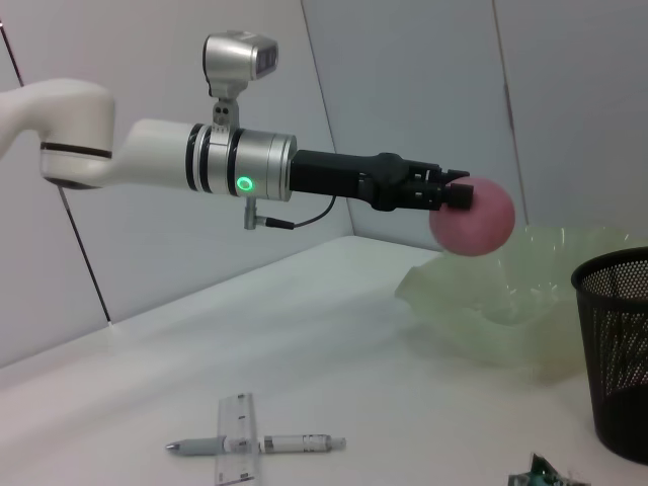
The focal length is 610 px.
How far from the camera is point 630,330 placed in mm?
332

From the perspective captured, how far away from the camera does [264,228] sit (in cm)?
94.2

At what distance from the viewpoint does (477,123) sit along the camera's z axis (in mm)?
674

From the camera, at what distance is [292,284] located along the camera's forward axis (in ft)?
2.730

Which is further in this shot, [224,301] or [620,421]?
[224,301]

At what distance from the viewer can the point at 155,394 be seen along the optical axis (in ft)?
1.972

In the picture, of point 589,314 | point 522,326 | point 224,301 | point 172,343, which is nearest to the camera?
point 589,314

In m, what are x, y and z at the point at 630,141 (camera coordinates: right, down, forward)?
(0.252, -0.087, 0.522)

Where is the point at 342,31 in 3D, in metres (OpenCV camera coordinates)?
(0.016, -0.290, 0.840)

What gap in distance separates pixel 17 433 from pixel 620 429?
20.64 inches

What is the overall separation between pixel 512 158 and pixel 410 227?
0.235 m

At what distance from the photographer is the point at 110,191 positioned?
832mm

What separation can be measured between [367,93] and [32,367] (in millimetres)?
553

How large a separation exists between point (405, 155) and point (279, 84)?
0.236 m

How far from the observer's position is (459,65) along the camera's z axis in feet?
2.192

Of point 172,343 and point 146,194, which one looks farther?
point 146,194

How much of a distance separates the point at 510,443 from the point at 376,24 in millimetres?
552

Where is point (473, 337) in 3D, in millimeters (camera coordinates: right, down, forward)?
(113, 74, 487)

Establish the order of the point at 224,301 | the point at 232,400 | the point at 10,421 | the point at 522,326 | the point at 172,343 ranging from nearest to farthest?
the point at 522,326
the point at 232,400
the point at 10,421
the point at 172,343
the point at 224,301

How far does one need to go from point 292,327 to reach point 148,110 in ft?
1.221

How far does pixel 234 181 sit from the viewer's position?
1.582 feet

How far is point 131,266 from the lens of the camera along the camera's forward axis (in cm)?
85.9

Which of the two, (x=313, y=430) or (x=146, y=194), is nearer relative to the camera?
(x=313, y=430)
